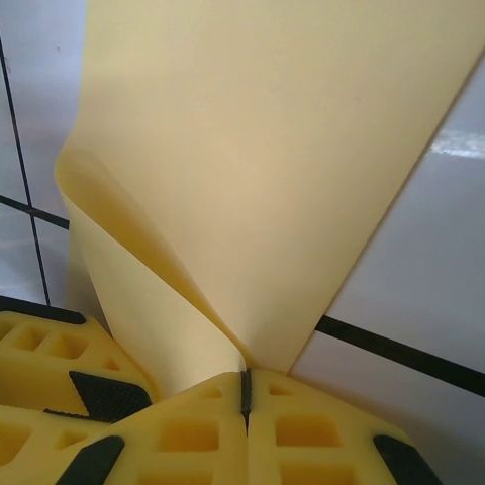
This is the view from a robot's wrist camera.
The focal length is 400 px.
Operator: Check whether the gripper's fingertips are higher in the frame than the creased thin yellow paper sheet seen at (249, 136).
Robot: no
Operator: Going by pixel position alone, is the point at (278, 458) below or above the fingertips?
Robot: below
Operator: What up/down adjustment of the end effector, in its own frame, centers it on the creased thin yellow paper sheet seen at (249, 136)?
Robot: up: 5.6 centimeters
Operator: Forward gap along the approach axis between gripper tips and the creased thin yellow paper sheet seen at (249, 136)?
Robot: approximately 1.3 centimeters
